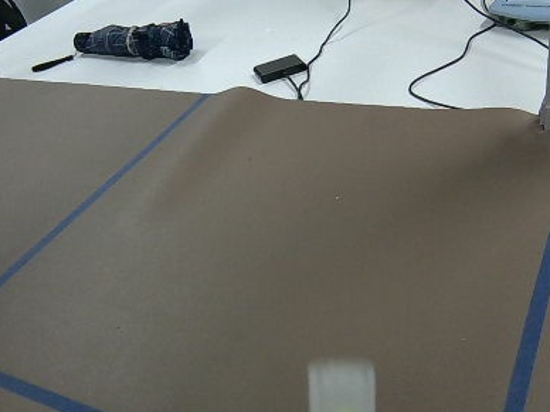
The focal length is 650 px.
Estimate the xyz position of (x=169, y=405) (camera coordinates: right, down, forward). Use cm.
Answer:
(-6.5, 12.3, 40.4)

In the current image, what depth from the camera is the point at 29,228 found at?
59.5cm

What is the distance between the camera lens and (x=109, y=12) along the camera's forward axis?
4.685 ft

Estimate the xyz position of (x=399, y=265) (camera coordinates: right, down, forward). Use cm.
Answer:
(8.8, 4.2, 46.5)

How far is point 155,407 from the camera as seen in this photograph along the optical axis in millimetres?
404

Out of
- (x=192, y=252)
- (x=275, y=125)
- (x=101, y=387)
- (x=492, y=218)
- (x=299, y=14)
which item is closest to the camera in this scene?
(x=101, y=387)

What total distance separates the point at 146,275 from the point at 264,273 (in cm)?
9.5

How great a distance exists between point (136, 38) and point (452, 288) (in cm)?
86.4

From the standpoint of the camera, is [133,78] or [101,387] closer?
[101,387]

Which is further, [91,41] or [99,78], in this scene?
[91,41]

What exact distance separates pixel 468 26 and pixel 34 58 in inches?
32.05

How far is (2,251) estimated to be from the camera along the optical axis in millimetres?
573

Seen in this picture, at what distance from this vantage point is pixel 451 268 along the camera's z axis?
1.486 feet

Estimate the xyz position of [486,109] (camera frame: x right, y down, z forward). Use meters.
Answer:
(0.196, -0.089, 0.604)

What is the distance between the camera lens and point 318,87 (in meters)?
0.953

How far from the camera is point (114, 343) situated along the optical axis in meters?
0.456

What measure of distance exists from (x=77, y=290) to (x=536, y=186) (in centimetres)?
36.6

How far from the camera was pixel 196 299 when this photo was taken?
476 mm

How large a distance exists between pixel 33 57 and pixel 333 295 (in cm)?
103.4

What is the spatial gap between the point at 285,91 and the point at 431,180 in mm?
462

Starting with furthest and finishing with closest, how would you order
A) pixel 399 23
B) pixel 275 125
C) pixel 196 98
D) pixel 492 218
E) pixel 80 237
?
pixel 399 23 > pixel 196 98 > pixel 275 125 > pixel 80 237 > pixel 492 218

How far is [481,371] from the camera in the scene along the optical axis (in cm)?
38.1

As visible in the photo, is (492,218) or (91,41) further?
(91,41)
